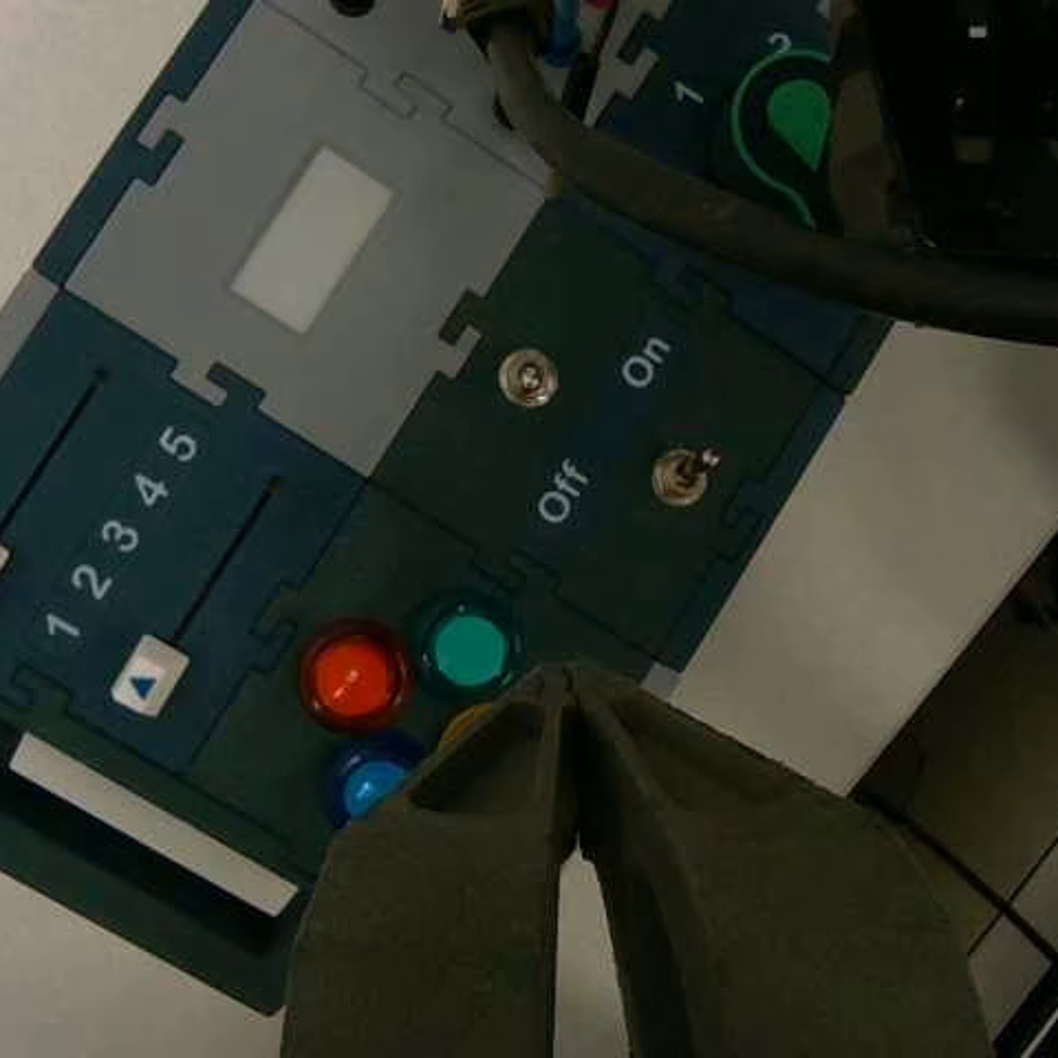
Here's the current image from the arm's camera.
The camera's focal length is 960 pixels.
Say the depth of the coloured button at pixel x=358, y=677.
26.5 centimeters
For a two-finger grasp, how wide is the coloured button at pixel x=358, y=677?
3.1 centimeters
